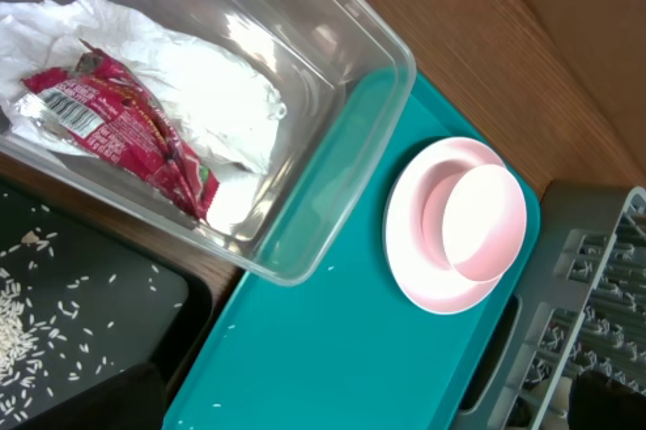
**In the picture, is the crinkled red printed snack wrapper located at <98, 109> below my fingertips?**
no

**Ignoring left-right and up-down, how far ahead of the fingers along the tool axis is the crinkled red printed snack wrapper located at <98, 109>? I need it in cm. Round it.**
18

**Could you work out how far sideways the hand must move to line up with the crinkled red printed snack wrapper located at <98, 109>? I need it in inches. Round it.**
6 to the left

